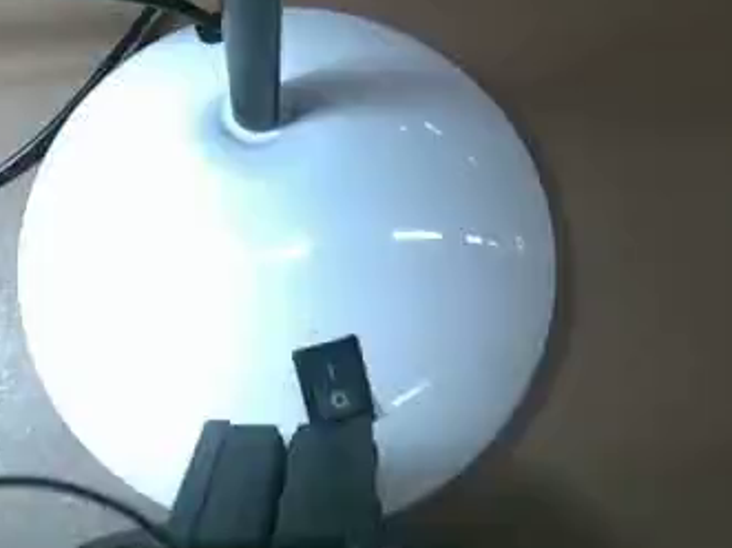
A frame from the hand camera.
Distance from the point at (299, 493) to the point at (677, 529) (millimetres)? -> Looks like 140 mm.
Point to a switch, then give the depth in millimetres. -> (337, 385), 196 mm
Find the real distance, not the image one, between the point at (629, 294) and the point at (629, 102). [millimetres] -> 57 mm or so.
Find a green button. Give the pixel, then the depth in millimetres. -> This photo doesn't show any green button.
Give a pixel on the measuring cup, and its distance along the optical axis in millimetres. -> This photo doesn't show any measuring cup.
